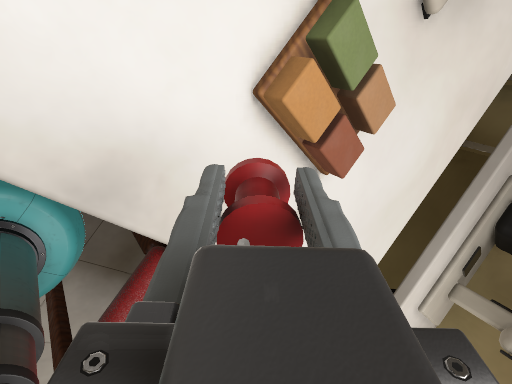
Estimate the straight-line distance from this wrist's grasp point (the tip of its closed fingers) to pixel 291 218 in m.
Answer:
0.038

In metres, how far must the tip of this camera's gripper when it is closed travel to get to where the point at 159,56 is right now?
0.208

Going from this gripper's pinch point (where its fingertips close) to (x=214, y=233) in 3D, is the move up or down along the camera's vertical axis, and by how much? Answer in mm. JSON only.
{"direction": "down", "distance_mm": 24}

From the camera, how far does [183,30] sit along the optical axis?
299 millimetres

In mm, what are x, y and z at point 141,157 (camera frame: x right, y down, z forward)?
(-128, -39, 326)

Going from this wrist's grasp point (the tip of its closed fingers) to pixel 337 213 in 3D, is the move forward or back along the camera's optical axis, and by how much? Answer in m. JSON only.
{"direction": "back", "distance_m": 0.047}

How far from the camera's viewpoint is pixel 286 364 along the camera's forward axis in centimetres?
3.2

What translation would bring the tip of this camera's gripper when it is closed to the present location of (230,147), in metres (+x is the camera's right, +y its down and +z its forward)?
(-0.037, -0.052, 0.223)

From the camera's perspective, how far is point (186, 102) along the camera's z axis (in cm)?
33.1

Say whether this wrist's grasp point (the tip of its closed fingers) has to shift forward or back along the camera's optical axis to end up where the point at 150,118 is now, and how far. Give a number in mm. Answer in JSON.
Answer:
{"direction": "forward", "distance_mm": 147}

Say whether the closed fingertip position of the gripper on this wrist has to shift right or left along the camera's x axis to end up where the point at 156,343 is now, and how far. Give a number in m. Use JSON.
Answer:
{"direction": "left", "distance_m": 0.022}

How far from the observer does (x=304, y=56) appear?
1.240 ft

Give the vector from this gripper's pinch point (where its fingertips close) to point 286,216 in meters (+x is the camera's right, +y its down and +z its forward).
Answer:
(0.012, 0.019, -0.029)

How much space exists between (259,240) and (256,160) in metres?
0.058

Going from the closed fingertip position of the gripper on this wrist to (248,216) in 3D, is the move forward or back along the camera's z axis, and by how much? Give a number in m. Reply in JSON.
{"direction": "back", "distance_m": 0.029}

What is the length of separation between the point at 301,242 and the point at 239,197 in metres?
0.044

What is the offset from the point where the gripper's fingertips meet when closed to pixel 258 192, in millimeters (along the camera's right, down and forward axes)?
(-1, 8, -6)

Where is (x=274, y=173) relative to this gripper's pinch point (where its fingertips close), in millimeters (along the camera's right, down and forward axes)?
(9, -4, 14)

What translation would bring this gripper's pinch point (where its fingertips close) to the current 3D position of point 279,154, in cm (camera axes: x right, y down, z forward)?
(3.4, -5.0, 28.2)

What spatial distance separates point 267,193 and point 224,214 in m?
0.031
